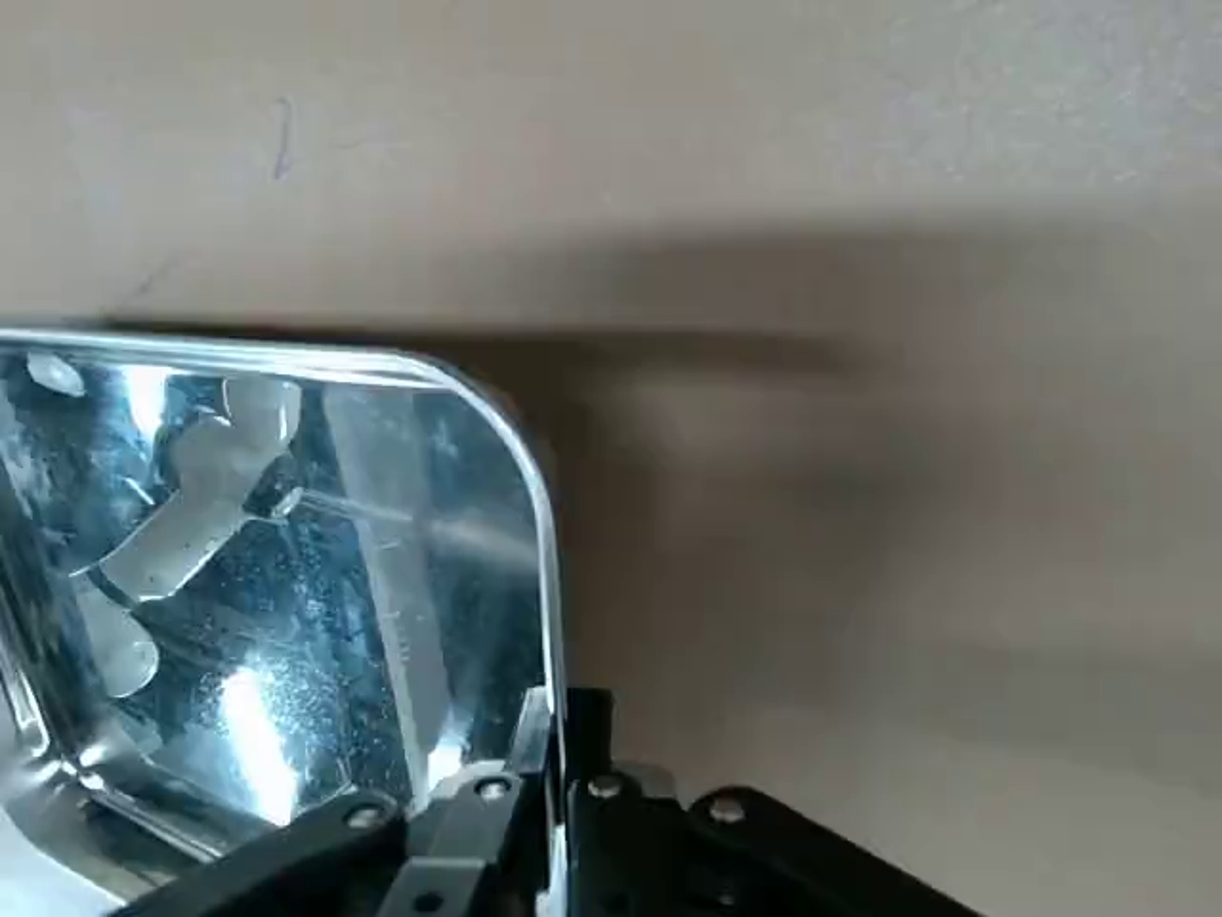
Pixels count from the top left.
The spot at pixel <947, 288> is 0.00m above the table.
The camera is 0.16m above the table.
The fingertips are 0.05m off the table.
